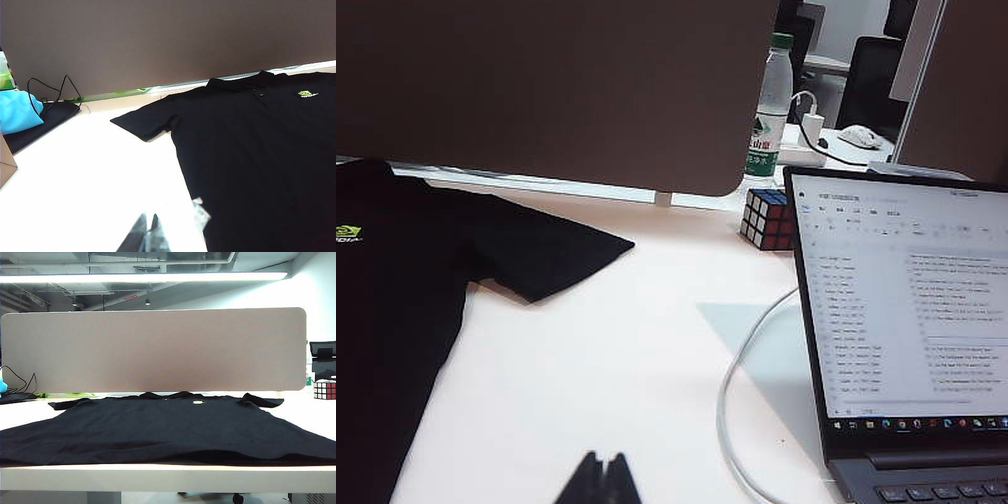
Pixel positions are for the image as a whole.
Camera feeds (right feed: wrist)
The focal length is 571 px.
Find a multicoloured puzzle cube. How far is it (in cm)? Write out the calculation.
Location: (766, 219)
Edges: (766, 188), (766, 250)
Span in pixels = 250 - 188 = 62 px
Physical span ≈ 7.5 cm
Distance from the camera = focal length · physical span / span in pixels = 571 · 7.5 / 62 = 69.1 cm
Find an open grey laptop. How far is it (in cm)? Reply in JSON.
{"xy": [927, 344], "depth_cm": 39.9}
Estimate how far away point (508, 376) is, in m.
0.404
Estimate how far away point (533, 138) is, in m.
0.719
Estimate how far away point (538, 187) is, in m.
0.773
